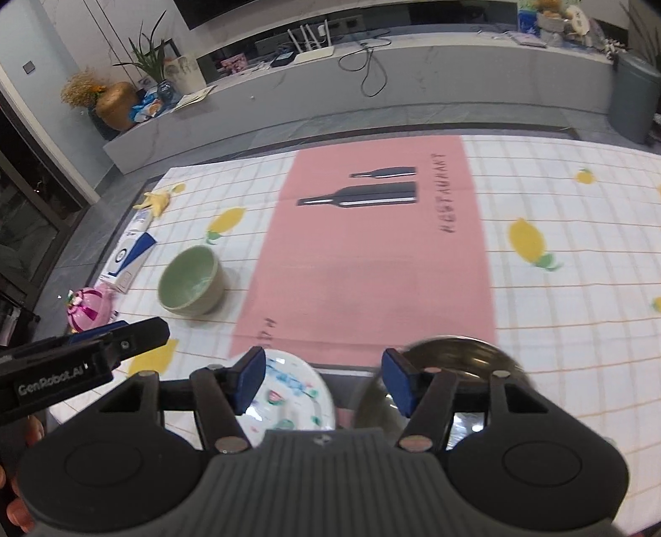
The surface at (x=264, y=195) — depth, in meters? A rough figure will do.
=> about 0.49 m
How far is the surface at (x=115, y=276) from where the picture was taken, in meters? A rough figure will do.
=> about 0.45 m
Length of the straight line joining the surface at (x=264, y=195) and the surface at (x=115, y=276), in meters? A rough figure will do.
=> about 0.30 m
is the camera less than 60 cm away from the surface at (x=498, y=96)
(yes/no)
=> no
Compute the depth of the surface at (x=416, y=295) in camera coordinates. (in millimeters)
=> about 321 mm
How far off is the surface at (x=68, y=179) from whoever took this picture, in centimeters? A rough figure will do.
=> about 162 cm
